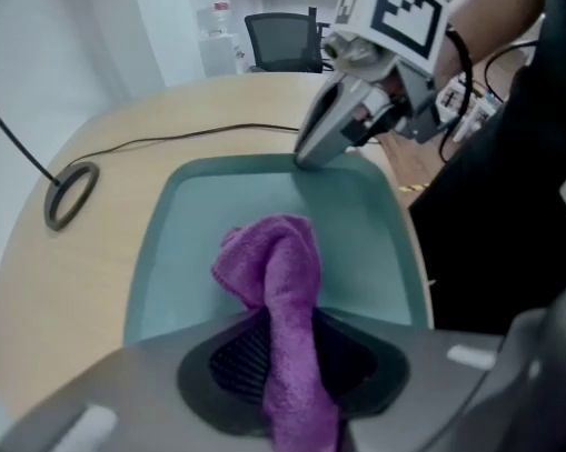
For this image, determine the depth of the cloth at 278,267. (in cm)
11.1 centimetres

what is distance of pixel 162,322 to the camera
(in cm)
10.6 centimetres

From the camera's viewpoint, is pixel 316,140 closer in than pixel 288,381?
no

